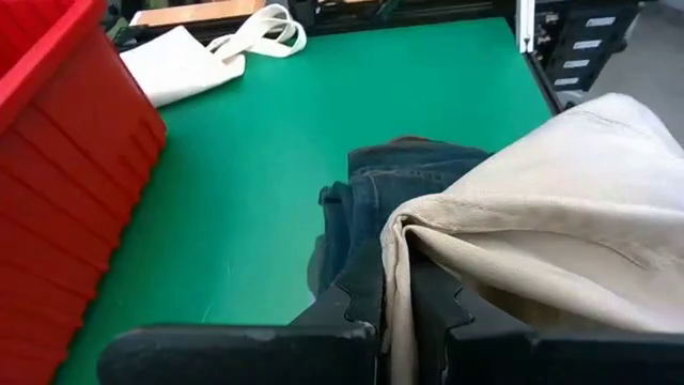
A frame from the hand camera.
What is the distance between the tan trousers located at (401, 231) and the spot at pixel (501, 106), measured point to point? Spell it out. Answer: Nineteen inches.
